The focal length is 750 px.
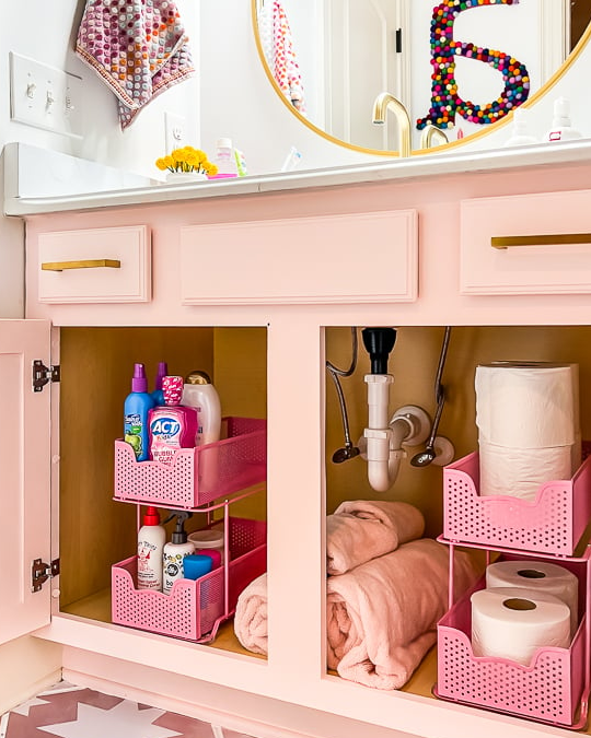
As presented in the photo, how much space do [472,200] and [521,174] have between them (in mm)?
74

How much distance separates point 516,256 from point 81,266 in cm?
76

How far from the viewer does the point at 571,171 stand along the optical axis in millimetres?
1002

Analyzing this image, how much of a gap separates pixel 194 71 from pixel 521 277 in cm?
123

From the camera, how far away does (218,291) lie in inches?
49.4

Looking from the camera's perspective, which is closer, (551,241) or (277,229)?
(551,241)

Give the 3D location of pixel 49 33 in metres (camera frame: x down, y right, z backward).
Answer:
(-0.70, -0.51, -1.57)

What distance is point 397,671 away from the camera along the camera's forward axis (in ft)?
3.84

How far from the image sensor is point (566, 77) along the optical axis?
1534mm

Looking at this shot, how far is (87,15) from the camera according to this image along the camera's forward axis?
1.63m

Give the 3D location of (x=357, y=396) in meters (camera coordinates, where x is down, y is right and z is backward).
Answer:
(0.06, 0.14, -1.74)

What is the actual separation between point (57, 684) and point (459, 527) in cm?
94

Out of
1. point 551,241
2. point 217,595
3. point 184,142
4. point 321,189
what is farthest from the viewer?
point 184,142

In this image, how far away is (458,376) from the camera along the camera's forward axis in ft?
5.27

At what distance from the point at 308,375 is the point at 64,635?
2.40 ft

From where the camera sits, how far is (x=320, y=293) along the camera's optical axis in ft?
3.82

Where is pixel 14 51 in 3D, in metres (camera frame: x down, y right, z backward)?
(-0.62, -0.55, -1.47)

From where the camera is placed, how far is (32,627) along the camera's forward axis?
1.42 meters

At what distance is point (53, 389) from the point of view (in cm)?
147

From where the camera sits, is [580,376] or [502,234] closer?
[502,234]

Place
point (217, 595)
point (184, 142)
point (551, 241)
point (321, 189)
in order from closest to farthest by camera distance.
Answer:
point (551, 241), point (321, 189), point (217, 595), point (184, 142)

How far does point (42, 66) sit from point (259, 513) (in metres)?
1.11
